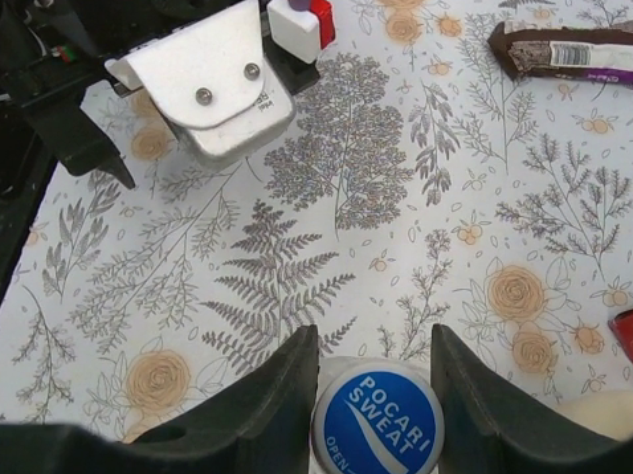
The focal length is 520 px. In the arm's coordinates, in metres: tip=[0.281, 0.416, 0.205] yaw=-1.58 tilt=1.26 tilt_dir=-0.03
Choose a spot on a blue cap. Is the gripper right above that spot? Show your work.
Blue cap: at (378, 424)
Spot straight below the gripper: (362, 417)
Offset right in the image ≈ -0.001 m
Offset up in the image ≈ -0.027 m
Image right, in the arm's axes = (cos(yaw), sin(yaw)) = (cos(-1.58), sin(-1.58)) = (-0.009, -1.000)
Image up, in the arm's axes = (-sin(yaw), cos(yaw)) = (1.000, -0.009)
Move = offset right × image right + offset up × image up = -0.001 × (-0.009, -1.000) + (-0.027) × (1.000, -0.009) = (-0.027, 0.001) m
Goal = tip + move = (0.281, 0.416) + (-0.027, 0.001) = (0.254, 0.417) m
Length of the move = √((-0.027)² + 0.001²) = 0.027 m
Lined up (within 0.02 m)? 0.027 ≥ 0.02, so no
